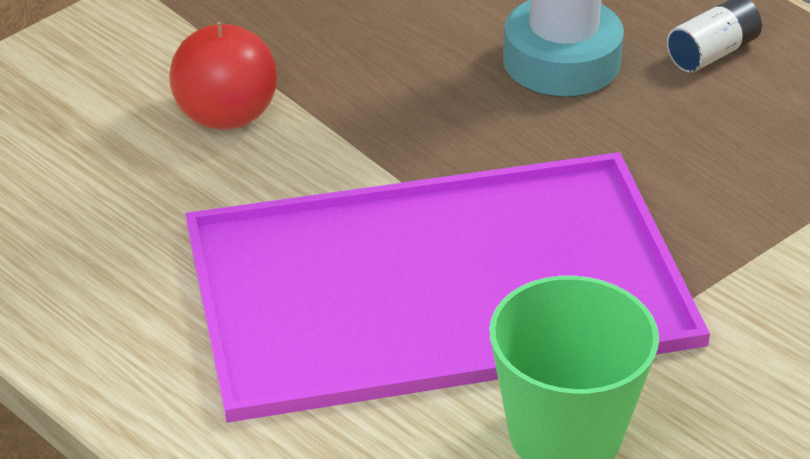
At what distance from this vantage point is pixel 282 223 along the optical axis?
3.736 feet

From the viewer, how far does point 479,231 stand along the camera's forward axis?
1.133 m

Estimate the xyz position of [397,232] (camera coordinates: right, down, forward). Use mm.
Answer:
(-4, 2, 1132)

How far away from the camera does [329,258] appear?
1.114 m

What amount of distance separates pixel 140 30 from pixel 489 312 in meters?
0.378

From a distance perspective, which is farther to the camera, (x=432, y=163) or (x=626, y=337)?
(x=432, y=163)

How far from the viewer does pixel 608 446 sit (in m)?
0.975

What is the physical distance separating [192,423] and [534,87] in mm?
366

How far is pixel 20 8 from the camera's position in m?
1.489

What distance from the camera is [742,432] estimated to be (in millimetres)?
1011

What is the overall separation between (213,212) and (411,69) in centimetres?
20.6

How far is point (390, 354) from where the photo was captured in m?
1.052

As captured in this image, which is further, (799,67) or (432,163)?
(799,67)

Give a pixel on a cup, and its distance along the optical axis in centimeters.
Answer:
(571, 354), 101.5 centimeters

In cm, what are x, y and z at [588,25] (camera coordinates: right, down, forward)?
(12.3, -13.6, 122.6)

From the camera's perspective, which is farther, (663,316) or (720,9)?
(720,9)

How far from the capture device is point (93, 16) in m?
1.316

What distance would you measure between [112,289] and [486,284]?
22.4cm
